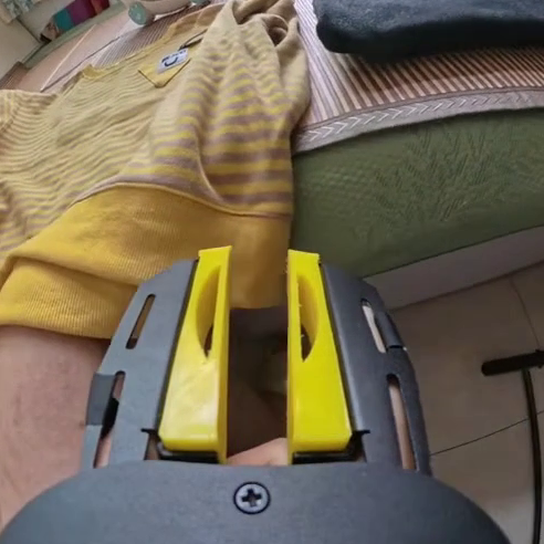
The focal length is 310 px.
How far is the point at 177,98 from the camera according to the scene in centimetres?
27.2

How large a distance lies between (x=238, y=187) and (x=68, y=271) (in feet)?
0.520

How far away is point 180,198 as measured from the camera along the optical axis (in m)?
0.233

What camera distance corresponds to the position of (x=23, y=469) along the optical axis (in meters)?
0.143

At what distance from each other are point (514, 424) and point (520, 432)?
27mm

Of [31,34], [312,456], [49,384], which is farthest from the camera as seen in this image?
[31,34]

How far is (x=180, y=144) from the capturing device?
239 mm

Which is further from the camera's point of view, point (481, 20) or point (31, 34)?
point (31, 34)

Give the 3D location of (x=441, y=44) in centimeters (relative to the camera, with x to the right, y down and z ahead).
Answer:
(19.8, -25.9, 26.8)

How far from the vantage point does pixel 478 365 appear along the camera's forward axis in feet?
2.019

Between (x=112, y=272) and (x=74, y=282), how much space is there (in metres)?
0.034

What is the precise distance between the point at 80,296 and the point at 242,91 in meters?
0.236

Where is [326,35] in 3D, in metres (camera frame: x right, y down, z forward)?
(0.061, -0.254, 0.275)

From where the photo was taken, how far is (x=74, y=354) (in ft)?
0.652

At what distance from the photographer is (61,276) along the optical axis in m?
0.210

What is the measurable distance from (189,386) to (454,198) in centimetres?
30.5

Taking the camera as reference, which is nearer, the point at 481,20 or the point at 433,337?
the point at 481,20

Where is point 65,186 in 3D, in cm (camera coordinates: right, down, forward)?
(-31.5, -13.0, 40.0)

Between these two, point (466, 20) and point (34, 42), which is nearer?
point (466, 20)

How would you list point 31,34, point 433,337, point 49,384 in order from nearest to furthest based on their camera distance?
point 49,384
point 433,337
point 31,34

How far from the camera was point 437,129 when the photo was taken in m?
0.252

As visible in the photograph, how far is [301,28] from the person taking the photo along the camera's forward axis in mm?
399

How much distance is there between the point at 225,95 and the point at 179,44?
38.6 cm
